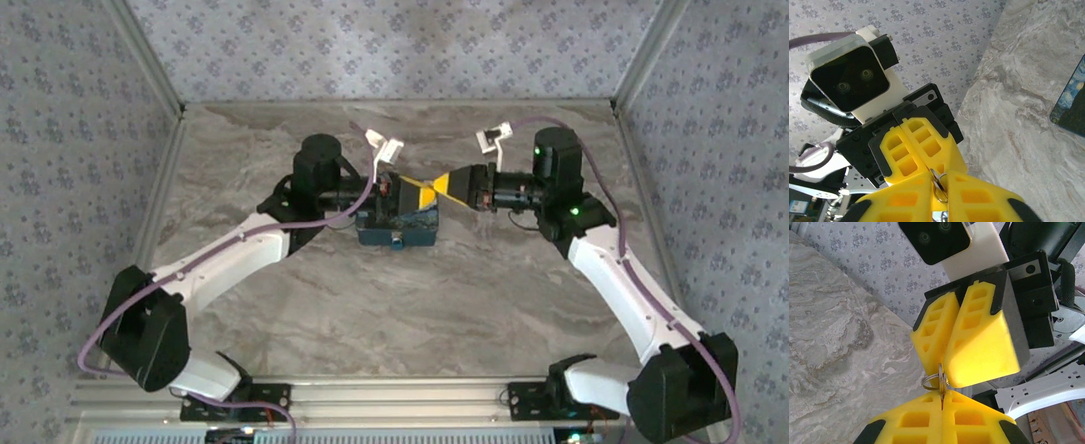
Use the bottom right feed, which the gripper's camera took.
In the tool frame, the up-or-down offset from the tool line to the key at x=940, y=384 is 1.4 cm up.
